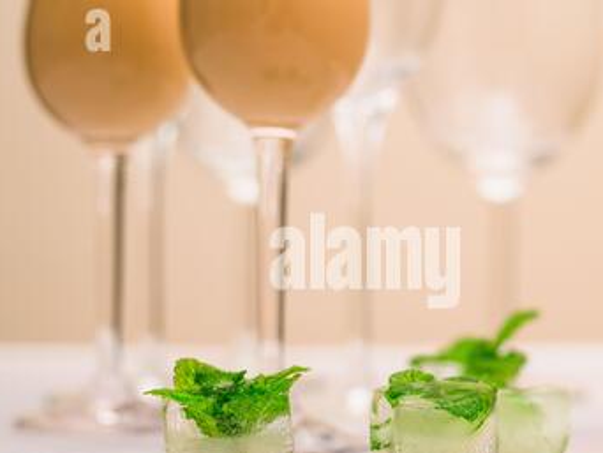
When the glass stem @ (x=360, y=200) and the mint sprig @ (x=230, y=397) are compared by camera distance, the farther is the glass stem.
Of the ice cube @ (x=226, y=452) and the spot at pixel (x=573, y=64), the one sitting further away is the spot at pixel (x=573, y=64).
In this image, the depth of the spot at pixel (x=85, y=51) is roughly 23.6 in.
